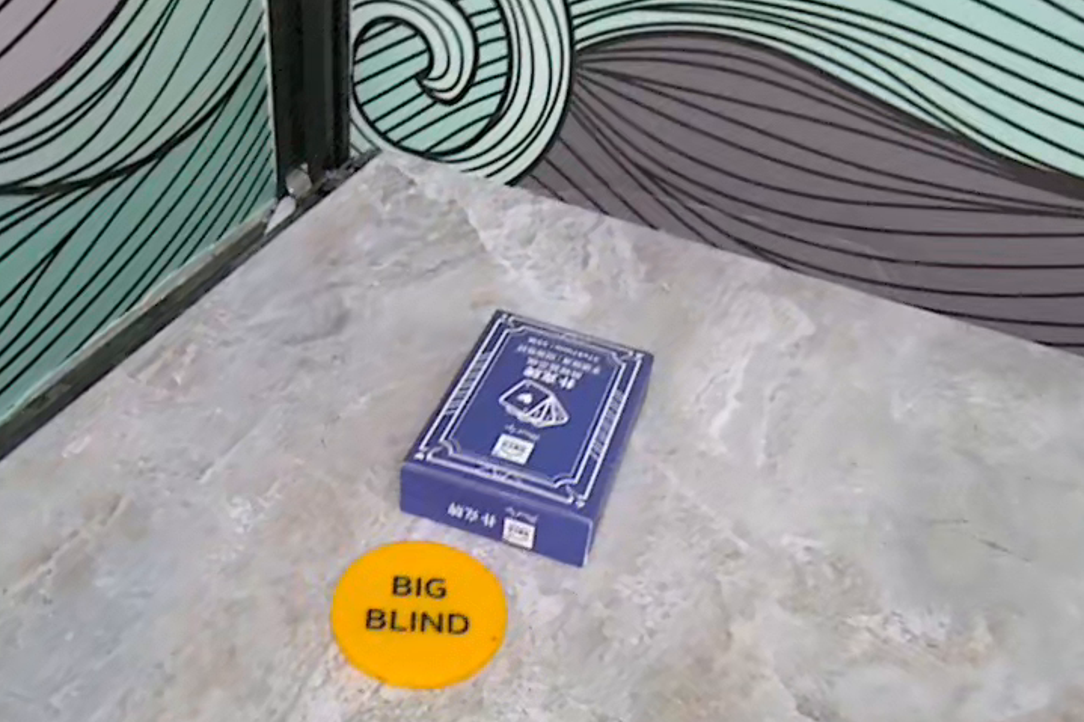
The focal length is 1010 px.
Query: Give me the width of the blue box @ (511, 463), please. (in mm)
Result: Probably around 57 millimeters.
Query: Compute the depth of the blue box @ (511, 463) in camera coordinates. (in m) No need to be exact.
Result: 0.30 meters, roughly.
